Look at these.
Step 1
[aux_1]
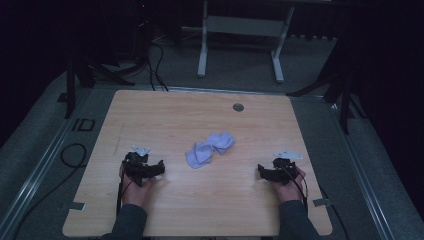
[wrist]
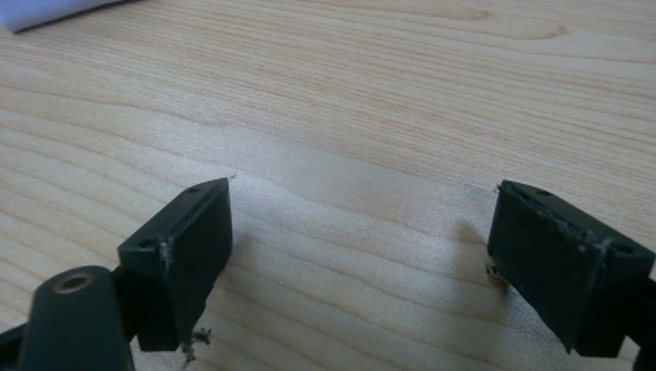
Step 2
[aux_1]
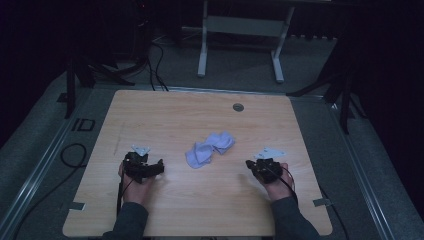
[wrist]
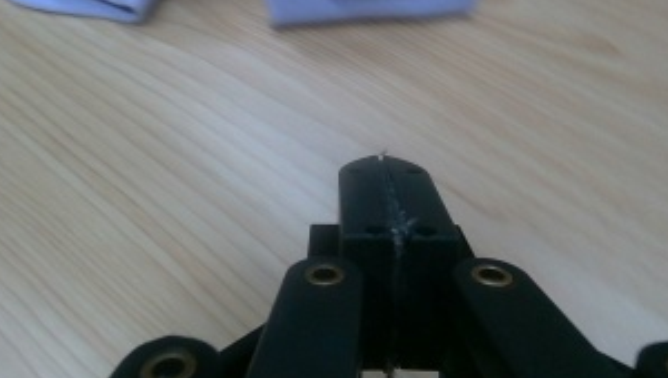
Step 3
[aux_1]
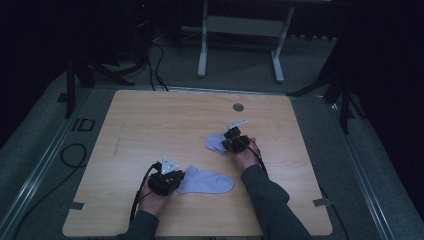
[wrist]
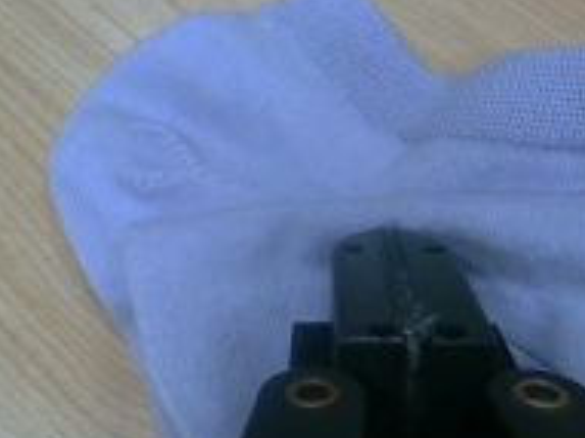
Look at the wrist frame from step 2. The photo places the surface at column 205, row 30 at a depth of 18.9 cm.
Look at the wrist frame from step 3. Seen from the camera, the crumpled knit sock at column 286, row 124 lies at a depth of 10.9 cm.
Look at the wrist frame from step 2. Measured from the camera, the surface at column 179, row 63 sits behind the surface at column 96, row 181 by 2.5 cm.
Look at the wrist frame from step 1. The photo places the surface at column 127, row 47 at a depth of 14.4 cm.
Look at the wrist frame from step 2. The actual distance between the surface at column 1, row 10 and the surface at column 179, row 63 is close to 7.9 cm.
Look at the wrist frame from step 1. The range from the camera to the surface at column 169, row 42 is 14.5 cm.
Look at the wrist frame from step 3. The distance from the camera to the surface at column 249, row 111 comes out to 11.0 cm.
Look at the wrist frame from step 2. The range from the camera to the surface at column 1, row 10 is 18.9 cm.
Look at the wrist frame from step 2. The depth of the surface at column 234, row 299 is 14.0 cm.
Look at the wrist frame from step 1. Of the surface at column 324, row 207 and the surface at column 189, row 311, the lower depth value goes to the surface at column 189, row 311.
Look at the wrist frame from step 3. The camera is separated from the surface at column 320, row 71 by 11.5 cm.
